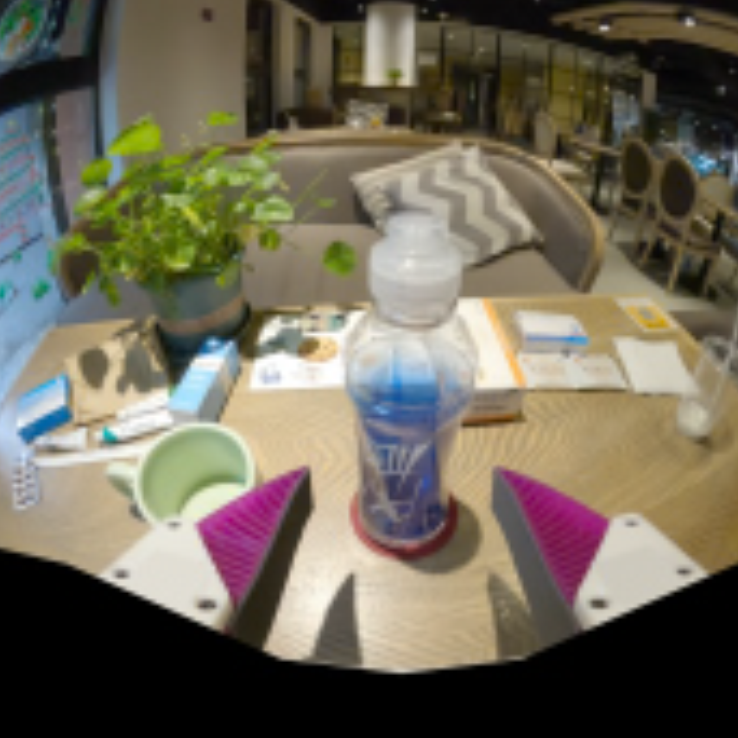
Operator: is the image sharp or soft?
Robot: Soft and a bit blurry.
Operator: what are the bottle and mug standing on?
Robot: They're on a light wood-grain tabletop.
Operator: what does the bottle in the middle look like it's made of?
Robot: It looks like clear plastic.
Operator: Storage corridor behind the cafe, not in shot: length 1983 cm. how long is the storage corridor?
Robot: 1983 cm
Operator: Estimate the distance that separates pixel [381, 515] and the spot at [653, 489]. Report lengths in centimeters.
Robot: approximately 28.1 cm
